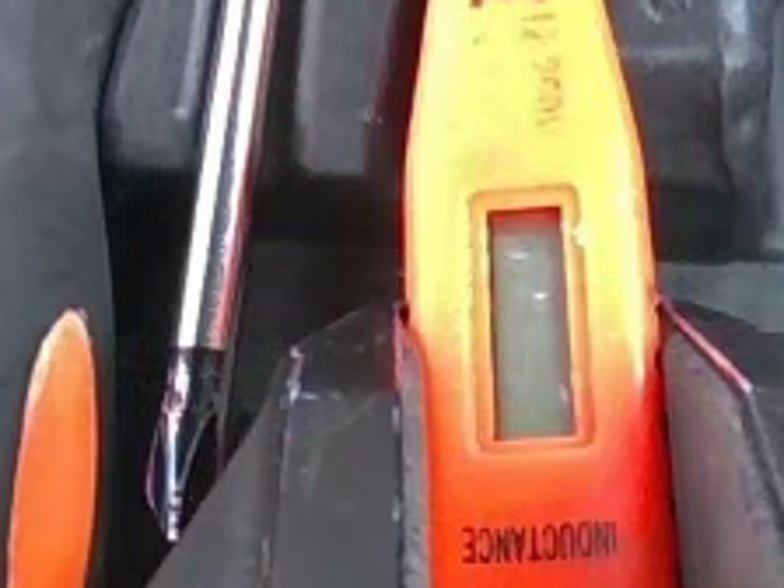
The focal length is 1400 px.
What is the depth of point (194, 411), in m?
0.109
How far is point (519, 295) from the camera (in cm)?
8.9
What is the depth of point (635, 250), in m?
0.091
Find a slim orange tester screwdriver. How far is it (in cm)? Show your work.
Pixel: (516, 243)
Opposite edges: (411, 329), (656, 317)
Size in pixels = sqrt((656 - 411)**2 + (329 - 317)**2) = 245 px
Actual size ~ 1.6 cm
Distance from the camera = focal length * actual size / size in pixels = 1400 * 1.6 / 245 = 9.1 cm
